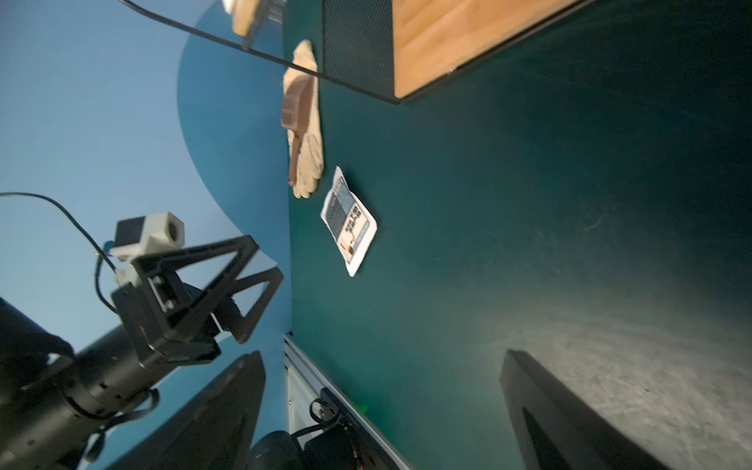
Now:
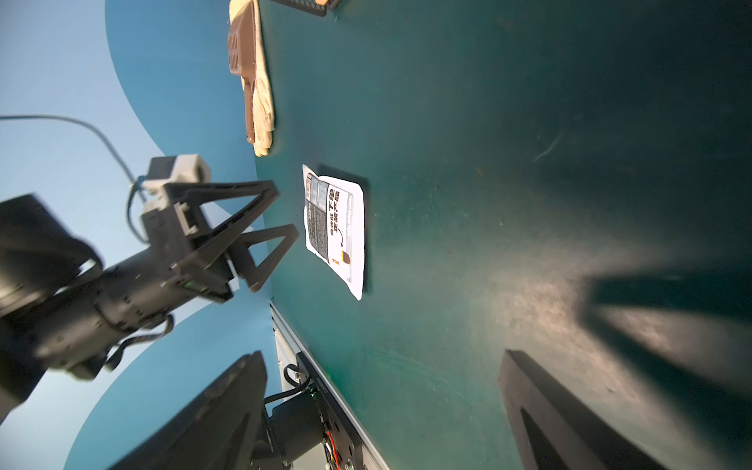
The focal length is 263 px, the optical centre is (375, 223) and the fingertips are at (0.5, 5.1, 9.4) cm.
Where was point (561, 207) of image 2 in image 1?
[605, 263]
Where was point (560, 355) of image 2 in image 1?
[608, 367]
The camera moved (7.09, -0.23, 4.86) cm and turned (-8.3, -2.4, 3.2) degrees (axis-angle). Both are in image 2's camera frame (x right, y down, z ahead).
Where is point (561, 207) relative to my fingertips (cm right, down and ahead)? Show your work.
In image 1: (605, 263)
Lens distortion: small
Corrected for the turn = (605, 263) rotated by (8.3, 2.4, -3.2) degrees = (624, 212)
Parallax in x = 624 − 561 = 63 px
Pixels from centre = 624 − 375 = 249 px
Depth = (focal length × move right − pixels from centre × move ahead) ÷ parallax = (263 × 7.09 − 249 × 4.86) ÷ 63 = (1864.67 − 1210.14) ÷ 63 = 654.53 ÷ 63 = 10.4 cm
Right of the camera = (x − centre x) × depth ÷ focal length = (561 − 375) × 10.4 ÷ 263 = 7.4 cm
Down from the camera = (y − centre y) × depth ÷ focal length = (207 − 223) × 10.4 ÷ 263 = -0.6 cm
Offset = (right, down, depth) − fingertips = (7.4, -0.6, 10.4) − (0.5, 5.1, 9.4) = (6.9, -5.7, 1.0) cm
If I closed now, would that point be between the fingertips? no
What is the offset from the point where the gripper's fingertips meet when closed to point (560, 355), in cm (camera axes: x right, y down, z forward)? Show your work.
In image 1: (608, 367)
Lens distortion: small
Corrected for the turn = (608, 367) rotated by (8.3, 2.4, -3.2) degrees = (619, 312)
Parallax in x = 619 − 560 = 59 px
Pixels from centre = 619 − 375 = 244 px
Depth = (focal length × move right − pixels from centre × move ahead) ÷ parallax = (263 × 7.09 − 244 × 4.86) ÷ 59 = (1864.67 − 1185.84) ÷ 59 = 678.83 ÷ 59 = 11.5 cm
Right of the camera ≈ 8.1 cm
Down from the camera ≈ 5.4 cm
Offset = (right, down, depth) − fingertips = (8.1, 5.4, 11.5) − (0.5, 5.1, 9.4) = (7.6, 0.3, 2.1) cm
If I closed now, would that point be between the fingertips? no
